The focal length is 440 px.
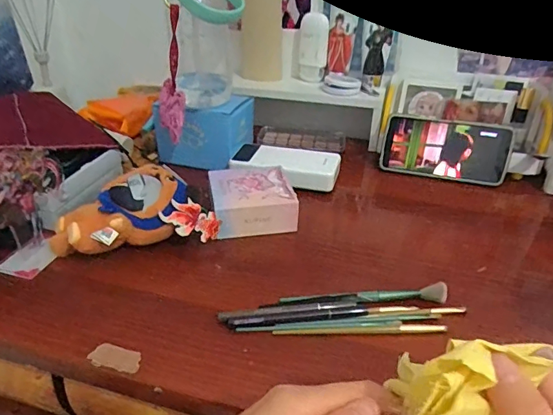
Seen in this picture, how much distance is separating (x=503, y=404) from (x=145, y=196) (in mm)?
378

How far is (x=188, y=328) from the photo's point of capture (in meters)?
0.381

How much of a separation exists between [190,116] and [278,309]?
1.060ft

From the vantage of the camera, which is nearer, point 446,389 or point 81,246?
point 446,389

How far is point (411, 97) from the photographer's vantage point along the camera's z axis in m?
0.722

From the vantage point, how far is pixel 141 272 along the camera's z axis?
46.3 centimetres

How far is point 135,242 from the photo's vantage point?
451mm

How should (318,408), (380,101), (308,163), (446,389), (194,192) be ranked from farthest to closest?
(380,101) → (308,163) → (194,192) → (318,408) → (446,389)

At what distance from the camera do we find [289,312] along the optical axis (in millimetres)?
390

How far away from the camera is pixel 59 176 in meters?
0.476

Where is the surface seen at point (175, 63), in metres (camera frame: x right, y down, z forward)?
(-0.124, -0.173, 0.556)

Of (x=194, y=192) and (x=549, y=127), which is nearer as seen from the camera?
(x=194, y=192)

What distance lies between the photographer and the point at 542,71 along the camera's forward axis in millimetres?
676

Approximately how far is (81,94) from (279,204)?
60.0 cm

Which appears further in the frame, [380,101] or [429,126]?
[380,101]

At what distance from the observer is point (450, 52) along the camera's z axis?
0.699m

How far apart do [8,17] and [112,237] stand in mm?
486

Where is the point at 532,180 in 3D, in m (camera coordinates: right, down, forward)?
(0.354, -0.035, 0.622)

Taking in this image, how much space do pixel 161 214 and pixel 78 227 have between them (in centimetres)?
7.9

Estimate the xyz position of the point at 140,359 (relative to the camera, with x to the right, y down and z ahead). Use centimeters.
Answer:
(-11.3, 12.6, 35.3)

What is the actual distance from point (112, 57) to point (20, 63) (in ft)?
0.813

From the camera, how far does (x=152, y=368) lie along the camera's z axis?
34.5 centimetres

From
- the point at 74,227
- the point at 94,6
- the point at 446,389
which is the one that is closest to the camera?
the point at 446,389
